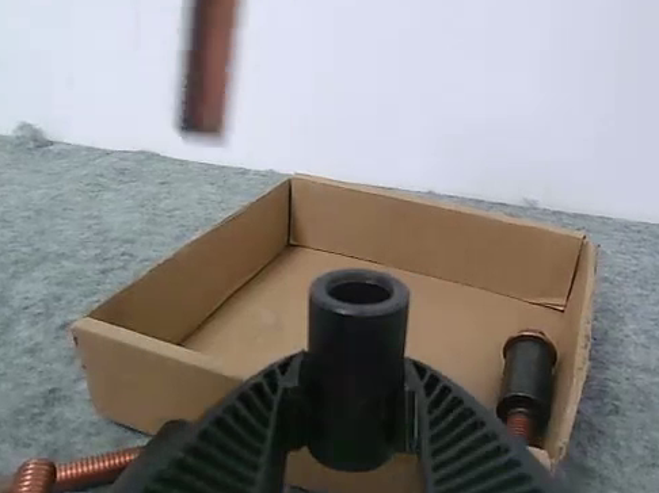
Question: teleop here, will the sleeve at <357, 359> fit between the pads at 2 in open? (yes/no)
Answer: Yes.

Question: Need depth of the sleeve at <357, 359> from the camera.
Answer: Its depth is about 4.2 in.

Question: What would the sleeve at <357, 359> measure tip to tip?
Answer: Maybe 1.5 in.

